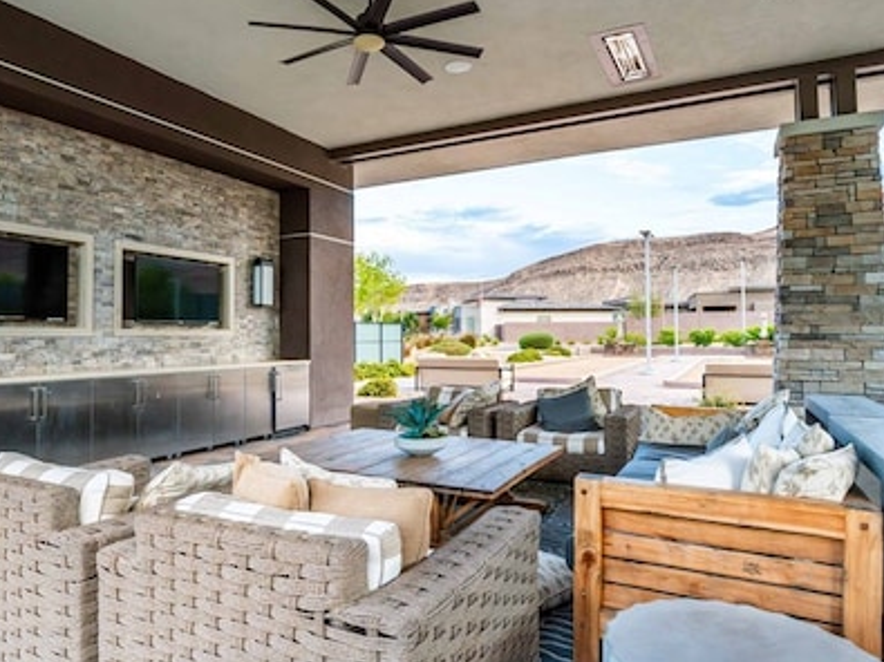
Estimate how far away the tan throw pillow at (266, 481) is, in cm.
188.3
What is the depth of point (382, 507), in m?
1.77
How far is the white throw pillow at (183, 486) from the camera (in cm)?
218.0
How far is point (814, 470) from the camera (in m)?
2.08
